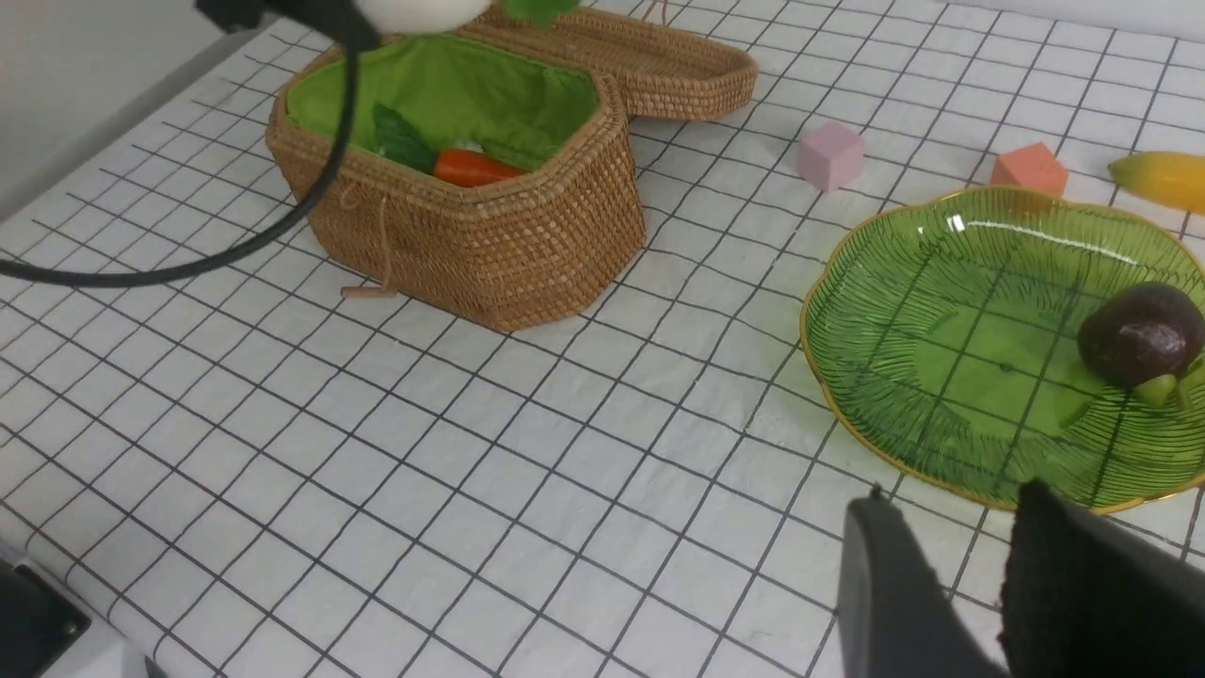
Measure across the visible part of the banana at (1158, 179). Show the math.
Real size: about 3.6 cm
Edges: (1154, 203), (1163, 151)
Size in the image = sqrt((1163 - 1154)^2 + (203 - 151)^2) = 53 px
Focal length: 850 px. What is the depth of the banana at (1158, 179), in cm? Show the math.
Depth = focal length * real size / size in the image = 850 * 3.6 / 53 = 57.7 cm
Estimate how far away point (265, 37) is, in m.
0.97
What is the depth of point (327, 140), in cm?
59.2
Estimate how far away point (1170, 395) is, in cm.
50.0
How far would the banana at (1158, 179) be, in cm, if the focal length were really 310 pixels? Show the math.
Depth = focal length * real size / size in the image = 310 * 3.6 / 53 = 21.1 cm
